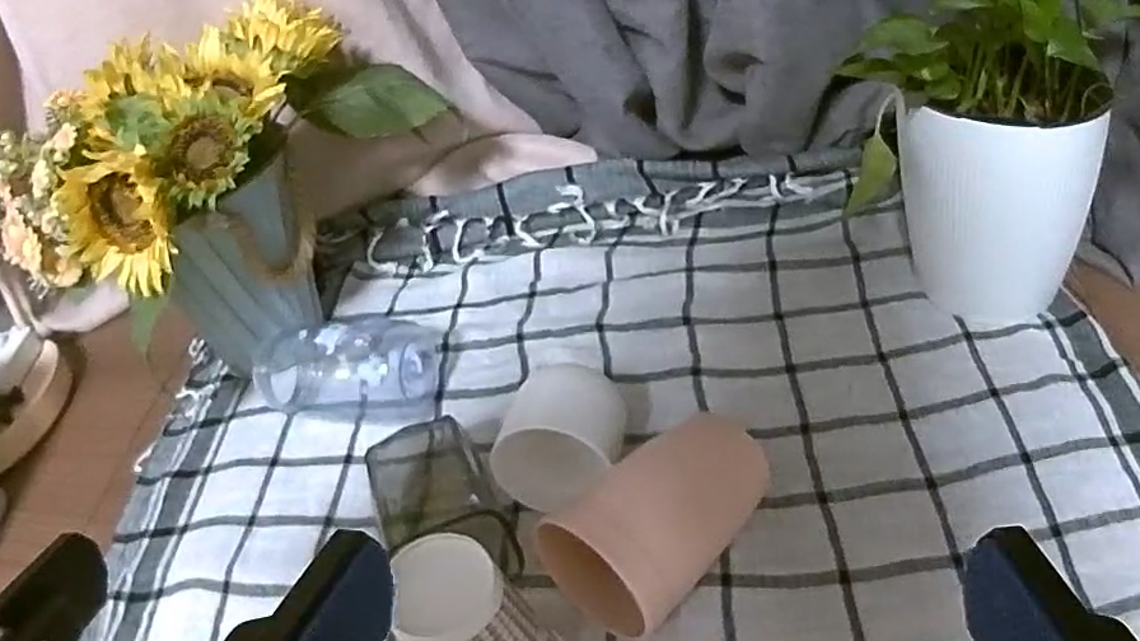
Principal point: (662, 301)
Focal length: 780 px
Give the sunflower vase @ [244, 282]'s coordinates in the camera frame, in cm, with axes x right, y down, z forward.
(-30.8, -2.7, 50.2)
The camera defines the axes x right, y down, z forward. What's the position of the white potted plant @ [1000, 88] relative to it in cm?
(20.5, -14.6, 44.5)
